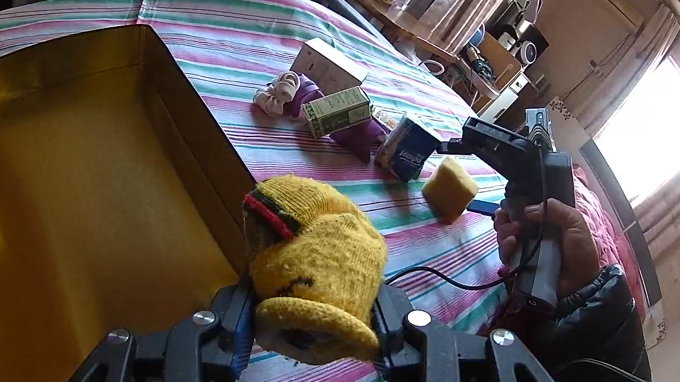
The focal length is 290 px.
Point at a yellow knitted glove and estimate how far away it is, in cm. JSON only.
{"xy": [317, 280], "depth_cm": 8.1}
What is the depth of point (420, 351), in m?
0.07
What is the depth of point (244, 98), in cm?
31.3
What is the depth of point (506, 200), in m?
0.24
